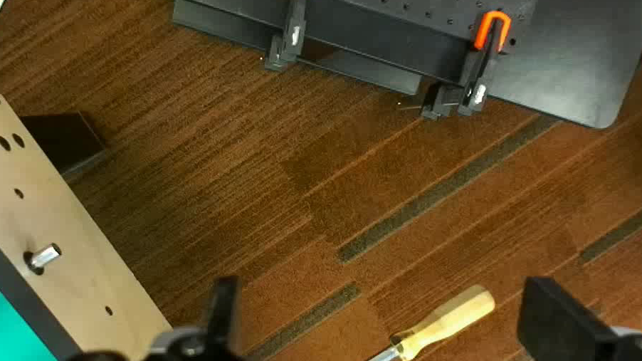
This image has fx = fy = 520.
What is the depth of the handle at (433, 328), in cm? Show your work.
Real size ≈ 12.1 cm
Opposite edges: (397, 351), (490, 293)
Size in pixels = sqrt((490 - 397)^2 + (351 - 293)^2) = 110 px
Distance from the camera = focal length * real size / size in pixels = 520 * 12.1 / 110 = 57.2 cm
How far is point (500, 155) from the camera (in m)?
1.417
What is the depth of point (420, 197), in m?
1.415
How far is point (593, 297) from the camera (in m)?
1.557
